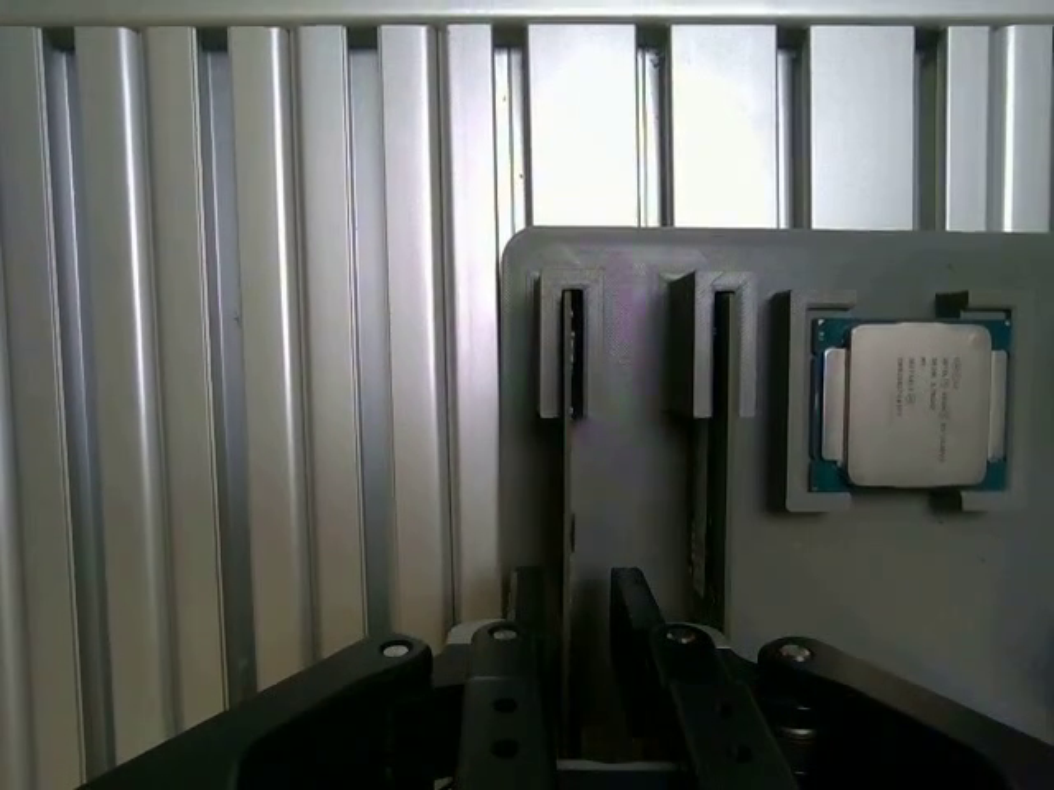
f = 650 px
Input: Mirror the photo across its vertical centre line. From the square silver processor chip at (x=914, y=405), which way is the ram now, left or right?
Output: right
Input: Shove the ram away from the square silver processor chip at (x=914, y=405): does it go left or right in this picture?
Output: left
